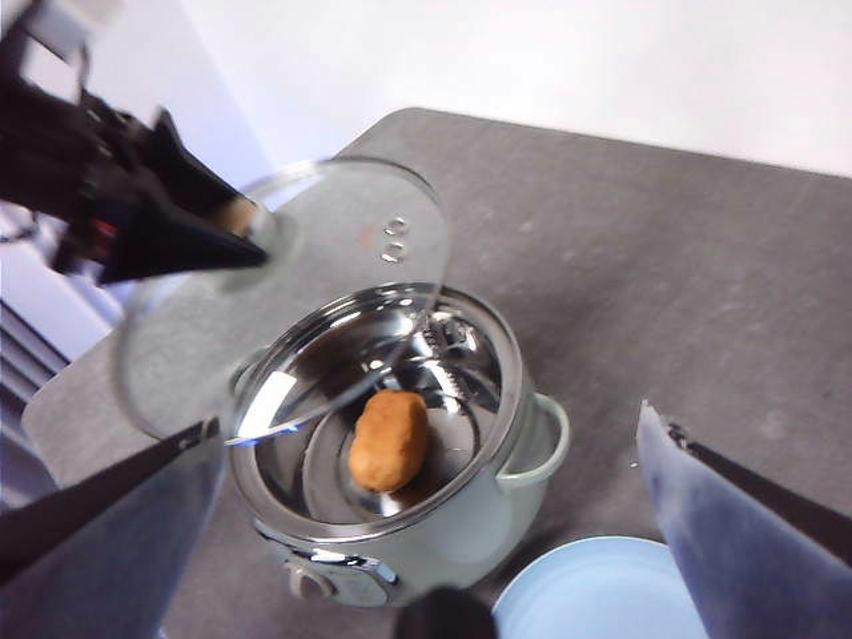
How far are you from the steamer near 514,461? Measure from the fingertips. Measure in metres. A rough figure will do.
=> ~0.29 metres
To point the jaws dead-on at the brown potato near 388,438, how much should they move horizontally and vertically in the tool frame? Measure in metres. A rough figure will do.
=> 0.04 metres left, 0.19 metres down
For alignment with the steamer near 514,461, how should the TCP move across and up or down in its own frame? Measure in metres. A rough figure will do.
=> 0.05 metres right, 0.17 metres down
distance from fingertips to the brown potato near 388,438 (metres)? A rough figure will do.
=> ~0.35 metres
